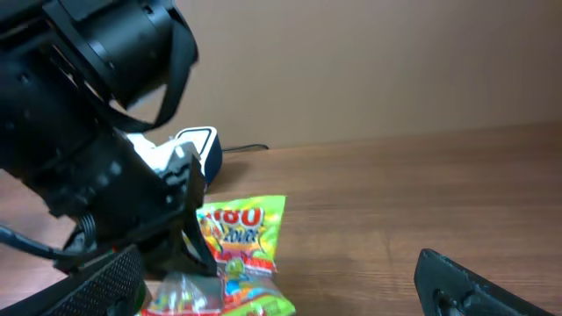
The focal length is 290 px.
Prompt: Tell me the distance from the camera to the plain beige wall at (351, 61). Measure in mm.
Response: 542 millimeters

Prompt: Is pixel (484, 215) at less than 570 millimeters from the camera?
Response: yes

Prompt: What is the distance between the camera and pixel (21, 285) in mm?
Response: 374 millimeters

